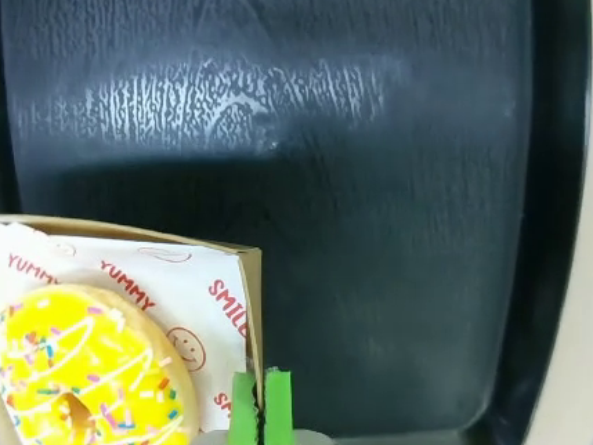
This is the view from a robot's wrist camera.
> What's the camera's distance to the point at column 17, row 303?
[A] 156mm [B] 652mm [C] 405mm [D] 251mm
[A] 156mm
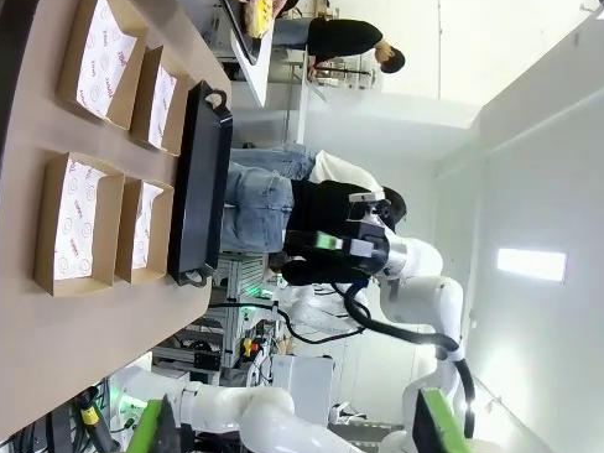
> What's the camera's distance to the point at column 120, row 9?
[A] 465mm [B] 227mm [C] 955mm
[A] 465mm
